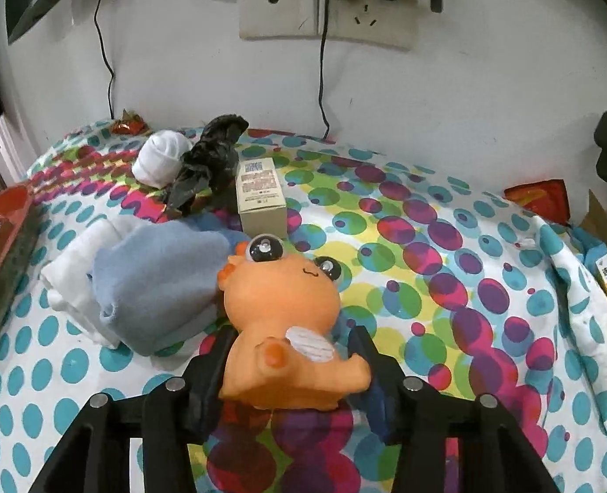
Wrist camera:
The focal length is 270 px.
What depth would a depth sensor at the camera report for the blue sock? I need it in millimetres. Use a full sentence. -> As far as I can tell, the blue sock is 98 mm from the camera.
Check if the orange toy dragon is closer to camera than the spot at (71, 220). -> yep
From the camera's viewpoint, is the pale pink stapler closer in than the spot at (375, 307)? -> I can't find the pale pink stapler in this picture.
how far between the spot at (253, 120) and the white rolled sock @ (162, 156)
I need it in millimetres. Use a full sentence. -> Between the spot at (253, 120) and the white rolled sock @ (162, 156), the distance is 132 mm.
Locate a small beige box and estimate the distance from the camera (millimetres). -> (261, 198), 159 mm
